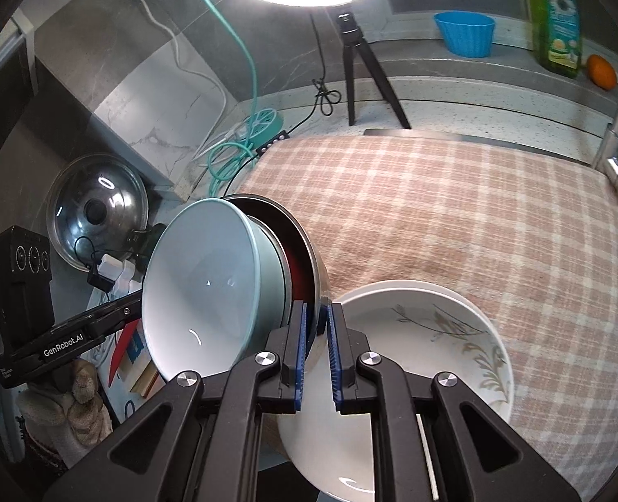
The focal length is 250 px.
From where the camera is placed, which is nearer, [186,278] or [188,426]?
[188,426]

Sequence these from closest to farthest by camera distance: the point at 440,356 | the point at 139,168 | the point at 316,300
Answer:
the point at 316,300 < the point at 440,356 < the point at 139,168

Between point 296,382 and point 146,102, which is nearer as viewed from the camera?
point 296,382

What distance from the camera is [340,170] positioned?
13.07 inches

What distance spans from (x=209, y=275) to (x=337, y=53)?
46.1 cm

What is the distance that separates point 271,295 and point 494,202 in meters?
0.254

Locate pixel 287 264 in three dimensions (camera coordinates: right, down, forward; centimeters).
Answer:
(-1.1, 0.7, 12.7)

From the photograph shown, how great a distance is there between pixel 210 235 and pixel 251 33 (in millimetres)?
506

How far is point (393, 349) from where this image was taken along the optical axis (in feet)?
0.607

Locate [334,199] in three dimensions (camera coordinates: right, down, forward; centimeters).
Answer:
(3.2, -6.5, 31.3)

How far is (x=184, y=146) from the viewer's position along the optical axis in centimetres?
51.8

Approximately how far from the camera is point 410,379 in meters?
0.072

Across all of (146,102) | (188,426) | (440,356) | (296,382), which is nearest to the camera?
(188,426)

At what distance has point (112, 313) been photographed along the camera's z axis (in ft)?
0.427

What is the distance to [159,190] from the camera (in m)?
0.570

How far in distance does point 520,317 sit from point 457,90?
37.5 cm

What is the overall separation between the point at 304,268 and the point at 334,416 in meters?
0.144

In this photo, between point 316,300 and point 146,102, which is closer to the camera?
point 316,300

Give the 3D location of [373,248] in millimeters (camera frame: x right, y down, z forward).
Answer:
(69, -3, 261)

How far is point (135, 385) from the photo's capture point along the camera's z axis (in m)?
0.327

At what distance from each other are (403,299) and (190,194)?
0.540 metres

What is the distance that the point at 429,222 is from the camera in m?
0.244

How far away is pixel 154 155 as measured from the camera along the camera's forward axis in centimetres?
45.9
